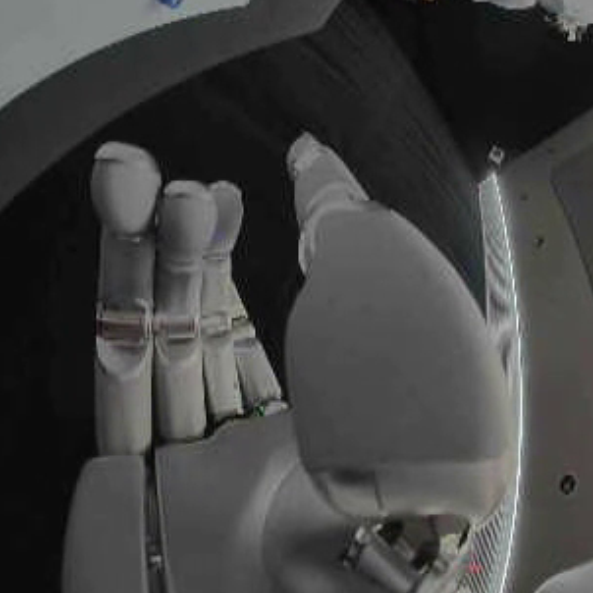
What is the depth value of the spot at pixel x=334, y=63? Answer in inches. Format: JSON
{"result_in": 45.2}
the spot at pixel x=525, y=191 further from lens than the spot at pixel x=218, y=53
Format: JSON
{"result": true}
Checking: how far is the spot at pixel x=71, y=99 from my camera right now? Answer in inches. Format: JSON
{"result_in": 6.3}
